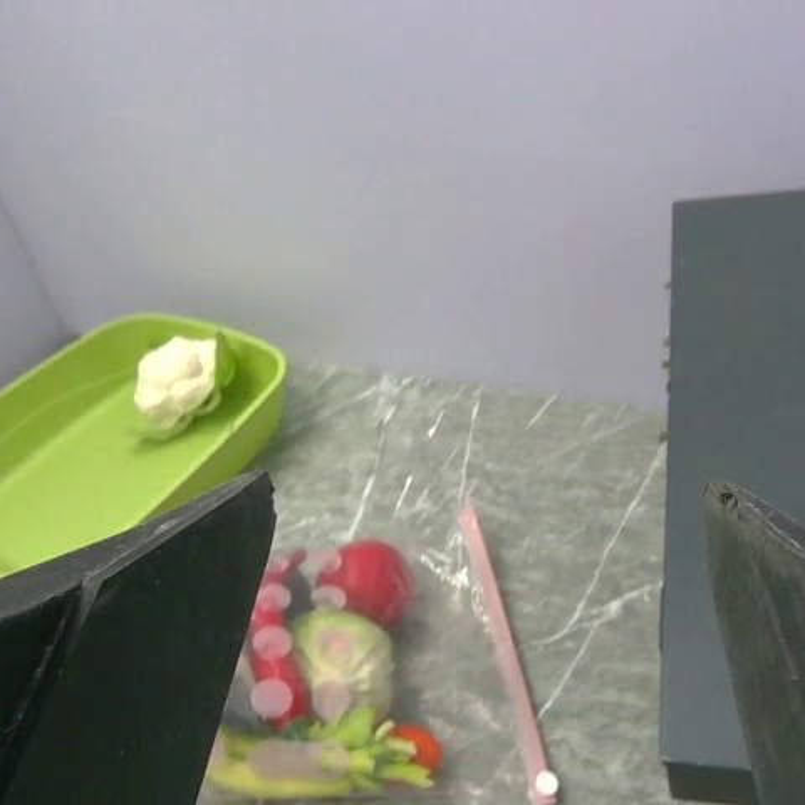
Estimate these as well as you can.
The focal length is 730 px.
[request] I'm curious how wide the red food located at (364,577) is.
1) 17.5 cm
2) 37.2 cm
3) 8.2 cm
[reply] 3
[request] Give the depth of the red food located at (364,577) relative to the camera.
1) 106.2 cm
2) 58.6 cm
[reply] 2
